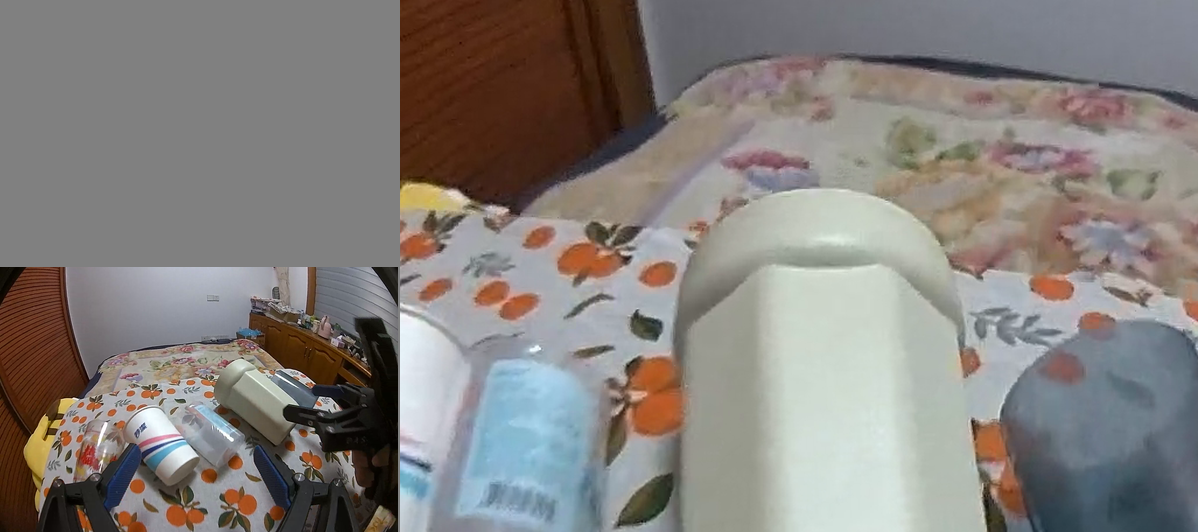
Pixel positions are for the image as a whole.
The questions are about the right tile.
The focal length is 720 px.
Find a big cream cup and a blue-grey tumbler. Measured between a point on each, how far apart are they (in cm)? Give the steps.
Big cream cup: pixel (836, 481), depth ~ 14.6 cm
Blue-grey tumbler: pixel (1148, 516), depth ~ 15.8 cm
Gap in the image plane ~ 7.4 cm
Depth gap = 15.8 - 14.6 = 1.2 cm
Straight-line distance = sqrt(gap in the image plane**2 + depth gap**2) = sqrt(7.4**2 + 1.2**2) = 7.5 cm
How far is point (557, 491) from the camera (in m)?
0.184
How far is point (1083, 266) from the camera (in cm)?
79.0
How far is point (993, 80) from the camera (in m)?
1.236
